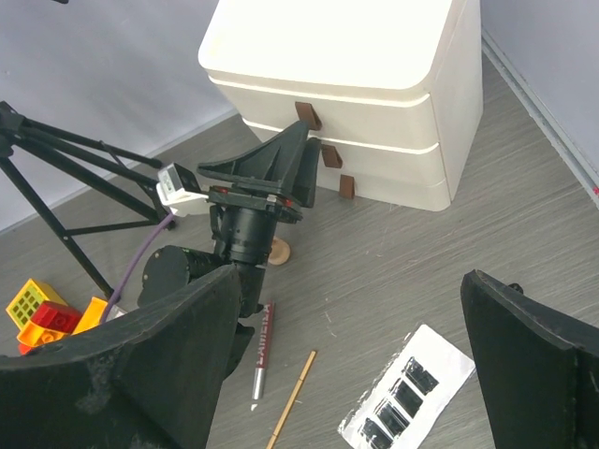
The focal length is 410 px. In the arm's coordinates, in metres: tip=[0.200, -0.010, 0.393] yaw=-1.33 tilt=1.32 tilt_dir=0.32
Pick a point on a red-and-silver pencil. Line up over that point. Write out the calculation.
Red-and-silver pencil: at (264, 345)
Going straight down, the gripper lands at: (448, 373)
Offset right in the picture ≈ -0.244 m
Offset up in the picture ≈ 0.043 m
Picture right, in the arm's axes = (cos(yaw), sin(yaw)) = (cos(-1.33), sin(-1.33)) = (0.238, -0.971)
Picture up, in the arm's axes = (-sin(yaw), cos(yaw)) = (0.971, 0.238)
Move = offset right × picture right + offset up × picture up = -0.244 × (0.238, -0.971) + 0.043 × (0.971, 0.238) = (-0.016, 0.247) m
New position = tip + move = (0.200, -0.010) + (-0.016, 0.247) = (0.184, 0.237) m
Length of the move = √((-0.016)² + 0.247²) = 0.248 m
Already lined up (within 0.02 m)? 0.248 ≥ 0.02, so no
